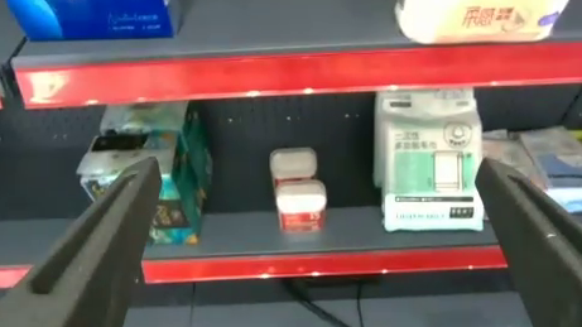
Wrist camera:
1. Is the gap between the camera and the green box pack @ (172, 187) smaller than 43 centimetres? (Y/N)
N
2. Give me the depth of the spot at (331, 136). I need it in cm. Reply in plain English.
Roughly 85.0 centimetres.
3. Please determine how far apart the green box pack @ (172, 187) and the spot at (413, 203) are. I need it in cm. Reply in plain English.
approx 39.6 centimetres
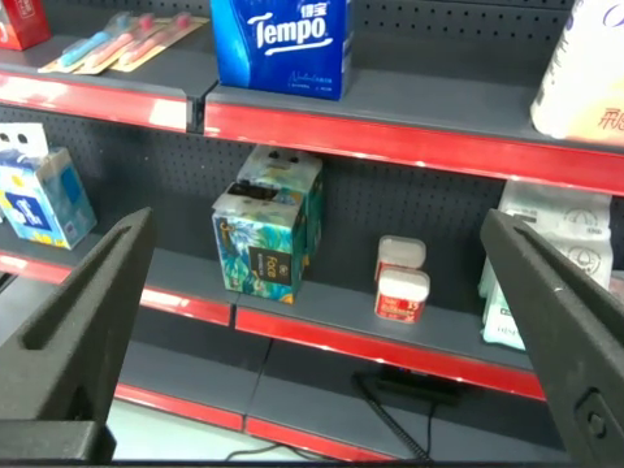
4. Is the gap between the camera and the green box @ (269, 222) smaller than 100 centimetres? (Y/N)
Y
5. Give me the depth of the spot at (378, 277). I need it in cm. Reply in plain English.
Roughly 75.0 centimetres.
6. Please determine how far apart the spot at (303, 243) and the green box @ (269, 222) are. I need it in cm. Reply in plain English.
approx 11.1 centimetres
